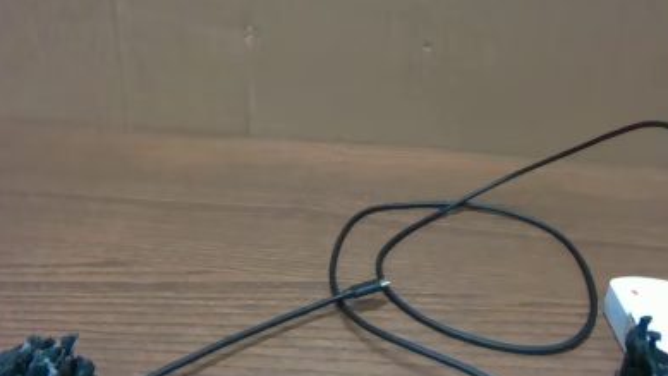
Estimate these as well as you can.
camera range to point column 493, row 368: 0.34m
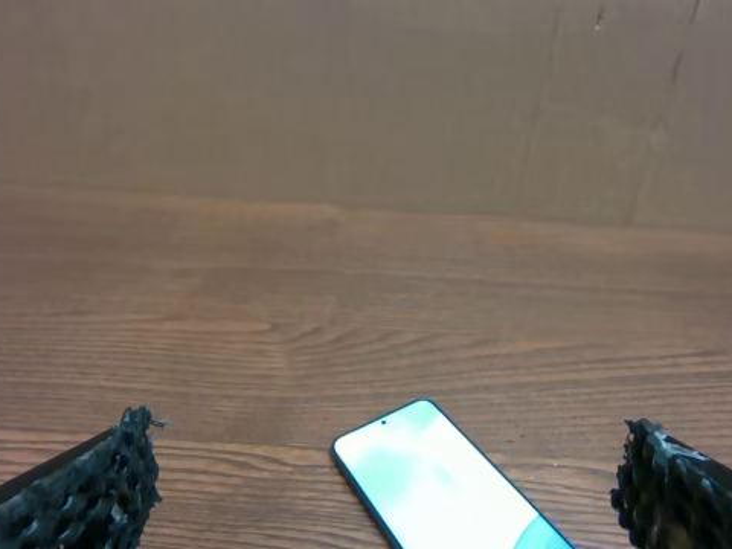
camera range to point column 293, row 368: 0.36m
